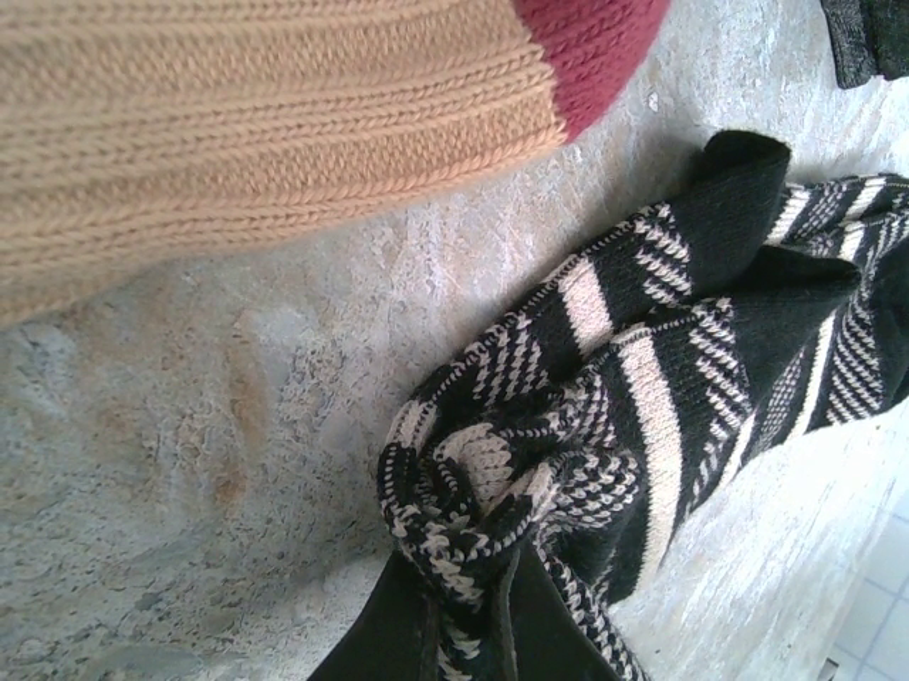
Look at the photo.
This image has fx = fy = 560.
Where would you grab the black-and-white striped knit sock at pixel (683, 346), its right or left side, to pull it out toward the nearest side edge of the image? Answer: right
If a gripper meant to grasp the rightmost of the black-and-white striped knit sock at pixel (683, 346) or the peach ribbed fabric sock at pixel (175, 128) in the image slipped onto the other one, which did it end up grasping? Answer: the peach ribbed fabric sock
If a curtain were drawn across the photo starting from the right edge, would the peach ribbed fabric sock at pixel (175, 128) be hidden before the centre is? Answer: no
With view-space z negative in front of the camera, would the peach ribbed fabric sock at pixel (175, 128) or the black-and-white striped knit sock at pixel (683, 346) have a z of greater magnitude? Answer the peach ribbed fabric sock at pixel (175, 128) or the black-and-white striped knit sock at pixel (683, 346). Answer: the black-and-white striped knit sock
